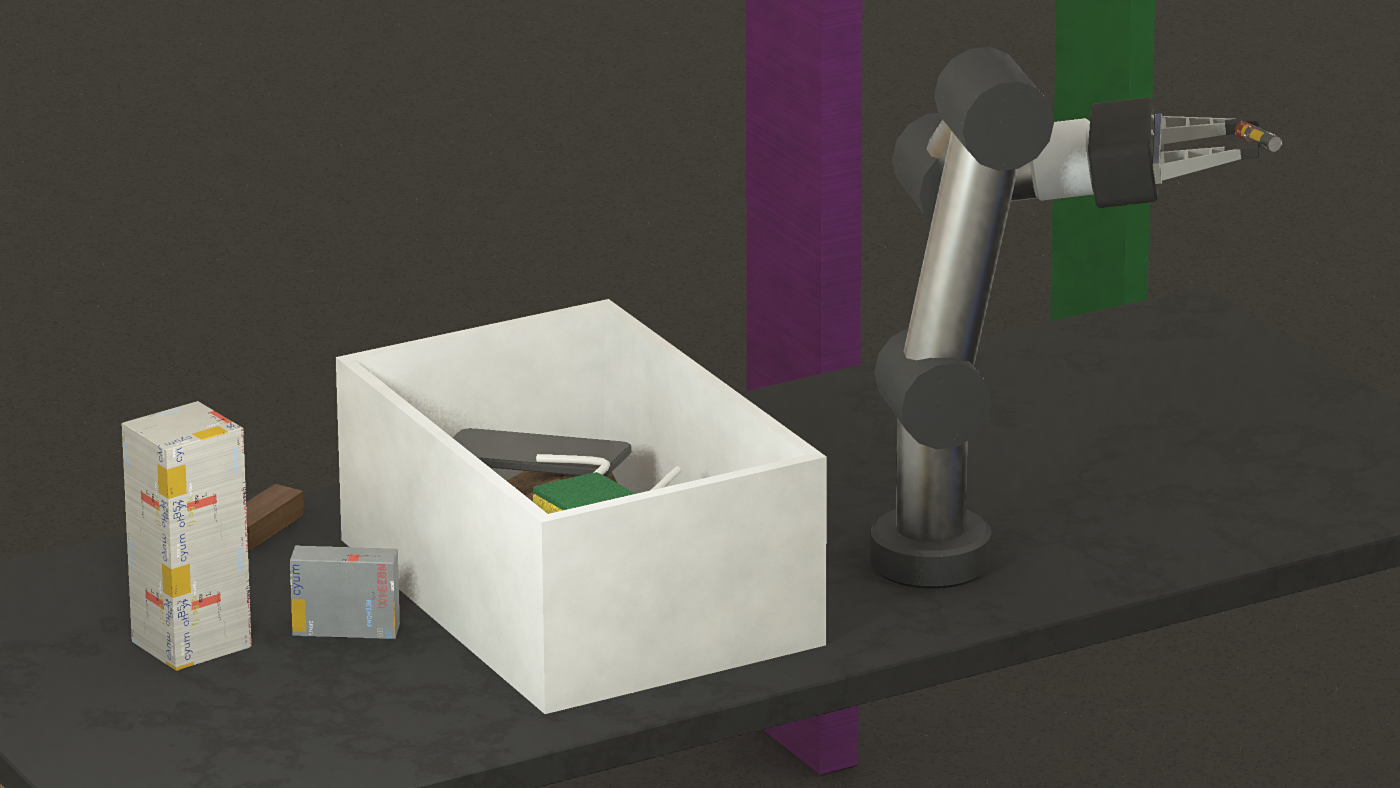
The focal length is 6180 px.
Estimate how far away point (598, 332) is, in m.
5.318
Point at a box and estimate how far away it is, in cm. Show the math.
Pixel: (345, 592)
Opposite edges: (291, 592), (398, 592)
Apparent size = 398 - 291 = 107 px
Actual size: about 8.9 cm
Depth = focal length * actual size / apparent size = 6180 * 8.9 / 107 = 514.0 cm
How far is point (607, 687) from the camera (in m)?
4.994
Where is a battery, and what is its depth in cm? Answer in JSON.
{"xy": [1258, 136], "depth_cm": 513.4}
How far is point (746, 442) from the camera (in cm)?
511.7
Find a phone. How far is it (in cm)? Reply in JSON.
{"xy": [531, 444], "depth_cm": 522.3}
